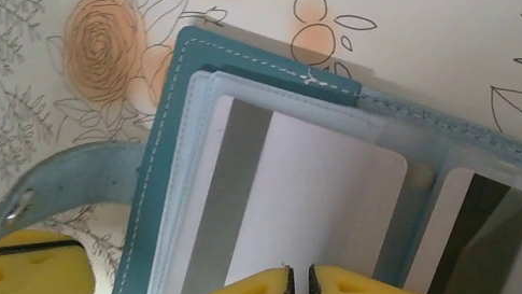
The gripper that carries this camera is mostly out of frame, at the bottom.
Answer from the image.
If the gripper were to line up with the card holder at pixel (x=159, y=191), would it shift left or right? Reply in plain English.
Relative to the gripper, the card holder at pixel (x=159, y=191) is on the left.
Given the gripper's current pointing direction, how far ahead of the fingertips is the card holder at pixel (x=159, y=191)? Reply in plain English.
Along the gripper's pointing direction, the card holder at pixel (x=159, y=191) lies ahead of the fingertips by 3 centimeters.
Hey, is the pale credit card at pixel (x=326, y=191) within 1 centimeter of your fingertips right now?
Nope
